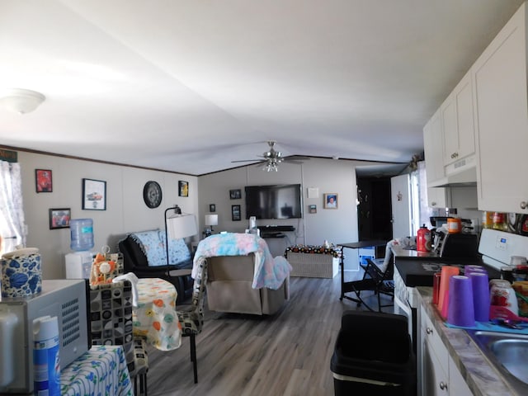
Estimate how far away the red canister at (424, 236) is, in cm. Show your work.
Opposite edges: (424, 224), (423, 252)
Actual span ≈ 27.6 cm
Span in pixels = √((424 − 423)² + (252 − 224)²) = 28 px
Focal length ≈ 330 px
Depth = focal length × actual span ÷ span in pixels = 330 × 27.6 ÷ 28 = 325.3 cm
